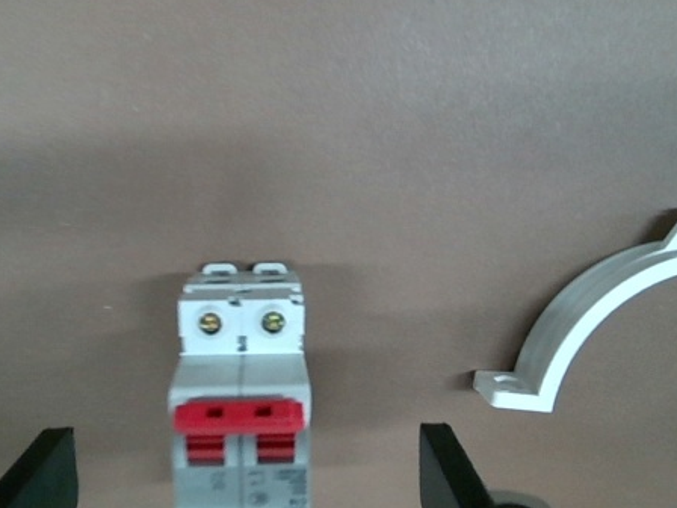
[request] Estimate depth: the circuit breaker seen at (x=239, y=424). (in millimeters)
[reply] 142 mm
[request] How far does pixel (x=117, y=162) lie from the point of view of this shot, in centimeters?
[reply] 19.0 cm
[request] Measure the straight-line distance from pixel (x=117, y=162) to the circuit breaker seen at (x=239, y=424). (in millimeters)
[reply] 100 mm
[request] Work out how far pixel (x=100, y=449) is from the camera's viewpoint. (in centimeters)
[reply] 21.2 cm
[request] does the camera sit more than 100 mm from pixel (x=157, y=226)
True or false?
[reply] True
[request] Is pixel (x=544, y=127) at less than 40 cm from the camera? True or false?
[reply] True
